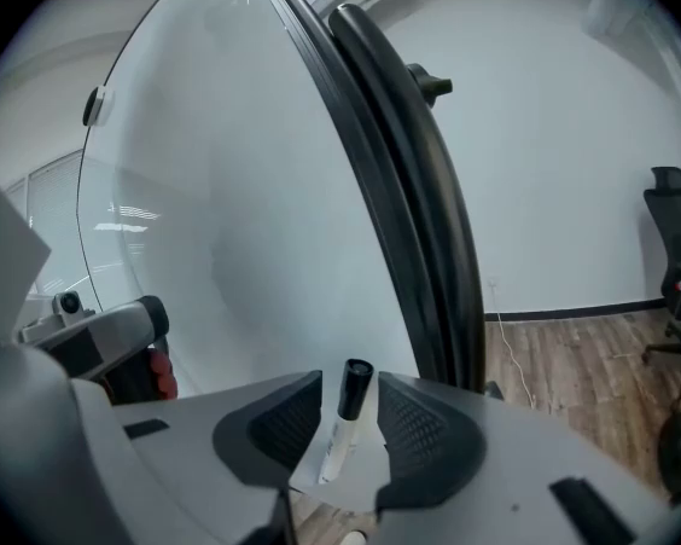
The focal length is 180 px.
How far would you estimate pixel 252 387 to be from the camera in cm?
7.0

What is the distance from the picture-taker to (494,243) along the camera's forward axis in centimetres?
108.5

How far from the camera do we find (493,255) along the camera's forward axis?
112.8cm

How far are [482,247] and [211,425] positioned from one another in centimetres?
156.1

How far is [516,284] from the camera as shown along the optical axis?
1.14 m

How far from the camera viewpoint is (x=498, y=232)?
1.04 m

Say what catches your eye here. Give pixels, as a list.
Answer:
- black frame post [419,192]
- whiteboard marker [344,429]

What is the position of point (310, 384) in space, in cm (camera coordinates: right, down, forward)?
(-1.6, 5.8, 8.4)

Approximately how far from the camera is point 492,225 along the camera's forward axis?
1036 mm

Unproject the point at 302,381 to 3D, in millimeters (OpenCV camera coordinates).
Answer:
(-20, 57, 85)

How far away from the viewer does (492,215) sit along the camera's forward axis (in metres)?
1.01

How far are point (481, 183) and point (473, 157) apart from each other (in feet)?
0.56

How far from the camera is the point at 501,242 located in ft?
3.47
